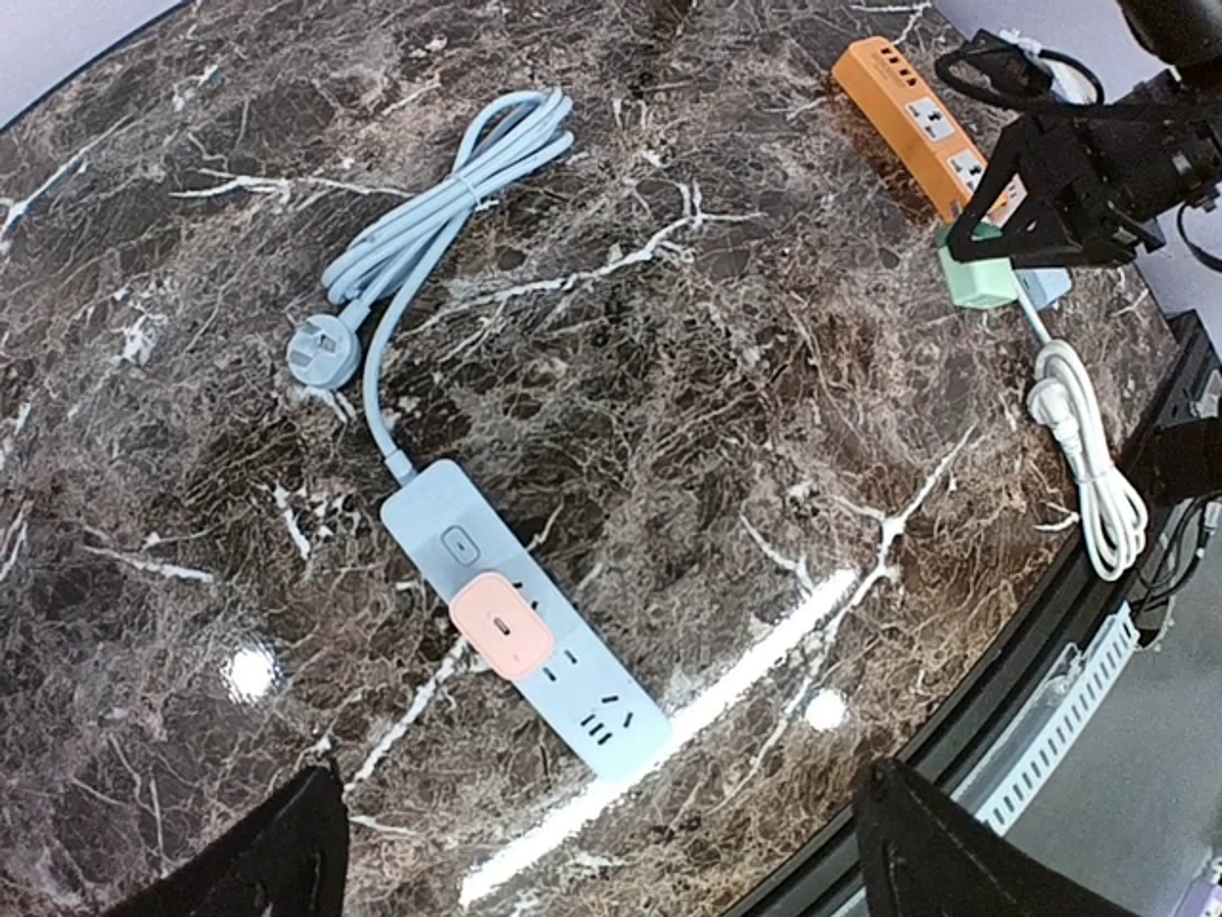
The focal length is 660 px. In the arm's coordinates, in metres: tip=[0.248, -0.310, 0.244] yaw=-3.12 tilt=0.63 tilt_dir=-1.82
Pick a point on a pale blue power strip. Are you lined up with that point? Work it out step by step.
Pale blue power strip: at (443, 524)
Spot straight below the gripper: (529, 673)
Error right in the image ≈ -0.035 m
Error up in the image ≈ 0.063 m
Image right, in the arm's axes = (cos(yaw), sin(yaw)) = (cos(-3.12), sin(-3.12)) = (-1.000, -0.022)
Image up, in the arm's axes = (-sin(yaw), cos(yaw)) = (0.022, -1.000)
Move = error right * image right + error up * image up = -0.035 * (-1.000, -0.022) + 0.063 * (0.022, -1.000) = (0.036, -0.062) m
Goal = tip + move = (0.248, -0.310) + (0.036, -0.062) = (0.284, -0.372) m
Distance to move = sqrt(0.036^2 + (-0.062)^2) = 0.072 m
Lined up (within 0.02 m)? 0.072 >= 0.02, so no
